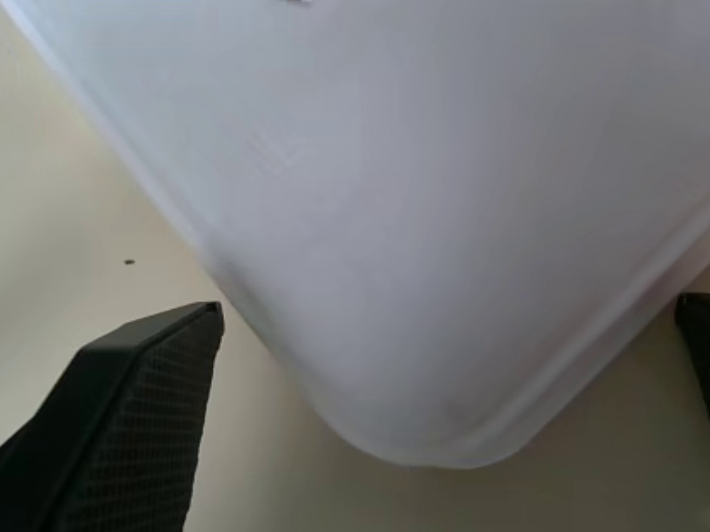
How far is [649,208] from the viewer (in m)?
0.079

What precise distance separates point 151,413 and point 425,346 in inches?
1.27

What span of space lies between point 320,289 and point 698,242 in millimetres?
50

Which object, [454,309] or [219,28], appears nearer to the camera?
[454,309]

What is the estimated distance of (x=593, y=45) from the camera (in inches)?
3.52

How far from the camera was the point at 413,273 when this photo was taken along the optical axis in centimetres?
8.6

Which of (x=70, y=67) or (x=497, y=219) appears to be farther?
(x=70, y=67)

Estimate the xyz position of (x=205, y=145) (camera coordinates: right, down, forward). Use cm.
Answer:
(-2.3, -1.9, 10.5)

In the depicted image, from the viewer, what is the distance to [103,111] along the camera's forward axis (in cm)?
11.4

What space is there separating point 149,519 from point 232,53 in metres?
0.072

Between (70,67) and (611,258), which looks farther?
(70,67)

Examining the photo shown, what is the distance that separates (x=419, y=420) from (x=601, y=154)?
0.040 m

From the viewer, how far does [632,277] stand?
3.08 inches

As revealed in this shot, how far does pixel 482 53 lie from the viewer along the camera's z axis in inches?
3.77

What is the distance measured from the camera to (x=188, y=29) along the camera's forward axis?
0.116m

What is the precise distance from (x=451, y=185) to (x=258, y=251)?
2.8 cm

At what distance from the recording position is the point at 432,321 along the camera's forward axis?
83mm

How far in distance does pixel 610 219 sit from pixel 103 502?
0.063 metres

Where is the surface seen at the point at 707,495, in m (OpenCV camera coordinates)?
(0.046, 0.030, 0.085)

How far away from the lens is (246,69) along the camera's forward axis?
0.356 ft

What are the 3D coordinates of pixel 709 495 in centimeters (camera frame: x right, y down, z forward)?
(4.6, 3.0, 8.5)
